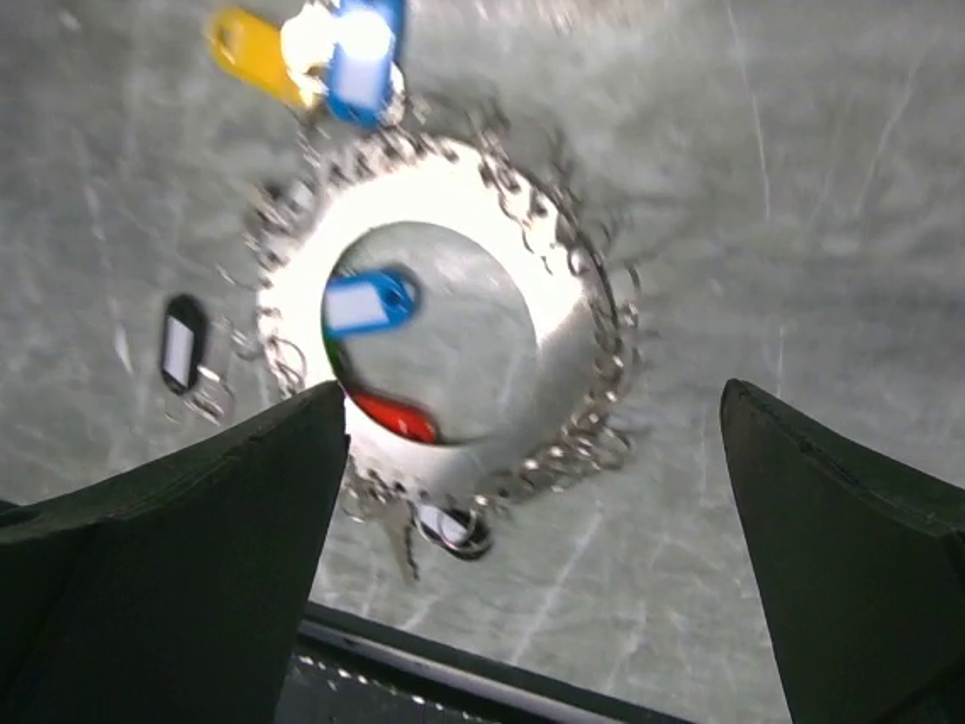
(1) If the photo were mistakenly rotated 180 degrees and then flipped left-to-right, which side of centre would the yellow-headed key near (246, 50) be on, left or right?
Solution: Left.
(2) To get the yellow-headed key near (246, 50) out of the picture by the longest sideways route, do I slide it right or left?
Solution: Right.
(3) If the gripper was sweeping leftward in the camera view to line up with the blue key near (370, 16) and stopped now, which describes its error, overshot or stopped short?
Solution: Stopped short.
